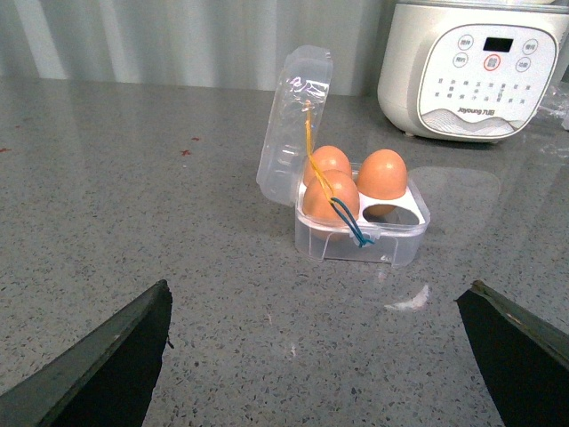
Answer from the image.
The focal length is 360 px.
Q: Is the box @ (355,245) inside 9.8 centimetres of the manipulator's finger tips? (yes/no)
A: No
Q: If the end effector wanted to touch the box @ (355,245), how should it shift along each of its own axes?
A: 4.3 centimetres right, then 7.5 centimetres down, then 13.5 centimetres forward
